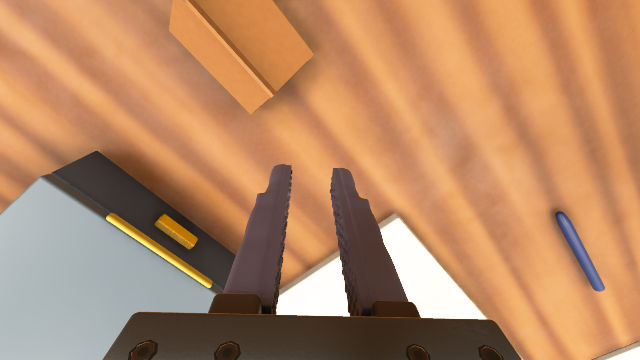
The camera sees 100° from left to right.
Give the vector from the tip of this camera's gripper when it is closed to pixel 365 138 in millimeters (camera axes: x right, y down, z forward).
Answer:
(47, -38, 84)

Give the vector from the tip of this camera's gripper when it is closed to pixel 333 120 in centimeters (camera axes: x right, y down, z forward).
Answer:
(1.7, -5.2, 7.5)

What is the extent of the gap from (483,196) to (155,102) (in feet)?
1.07

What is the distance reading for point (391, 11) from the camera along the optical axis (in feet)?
0.68

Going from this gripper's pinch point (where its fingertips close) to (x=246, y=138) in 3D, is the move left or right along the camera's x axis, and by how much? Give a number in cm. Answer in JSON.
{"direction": "left", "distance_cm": 6.2}

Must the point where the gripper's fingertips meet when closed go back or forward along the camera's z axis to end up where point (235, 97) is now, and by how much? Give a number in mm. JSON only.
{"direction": "forward", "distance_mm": 43}

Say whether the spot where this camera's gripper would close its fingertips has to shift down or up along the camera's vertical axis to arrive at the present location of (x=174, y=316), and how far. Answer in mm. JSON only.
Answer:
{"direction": "down", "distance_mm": 29}

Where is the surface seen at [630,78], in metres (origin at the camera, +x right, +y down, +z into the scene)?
(0.267, -0.087, 0.234)

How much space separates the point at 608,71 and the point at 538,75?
0.06 metres

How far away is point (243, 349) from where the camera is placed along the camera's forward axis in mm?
52

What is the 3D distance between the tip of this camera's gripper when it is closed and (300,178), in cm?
10.1

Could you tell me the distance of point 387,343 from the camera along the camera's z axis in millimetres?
55

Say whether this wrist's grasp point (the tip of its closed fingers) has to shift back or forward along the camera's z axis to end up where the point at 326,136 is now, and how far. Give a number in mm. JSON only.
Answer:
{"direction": "forward", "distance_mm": 82}

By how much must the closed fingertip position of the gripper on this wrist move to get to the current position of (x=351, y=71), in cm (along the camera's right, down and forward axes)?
(3.1, -8.9, 5.7)

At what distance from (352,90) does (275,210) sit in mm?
155

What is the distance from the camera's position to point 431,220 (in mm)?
295

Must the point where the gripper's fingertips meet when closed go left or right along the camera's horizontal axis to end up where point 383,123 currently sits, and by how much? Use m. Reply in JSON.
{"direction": "right", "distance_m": 0.063}

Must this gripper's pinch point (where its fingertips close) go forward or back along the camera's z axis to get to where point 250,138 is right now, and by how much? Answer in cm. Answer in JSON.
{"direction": "forward", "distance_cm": 8.1}

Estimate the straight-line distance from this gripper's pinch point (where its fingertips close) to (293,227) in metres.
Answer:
0.14

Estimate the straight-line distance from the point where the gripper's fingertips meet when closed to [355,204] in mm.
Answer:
50
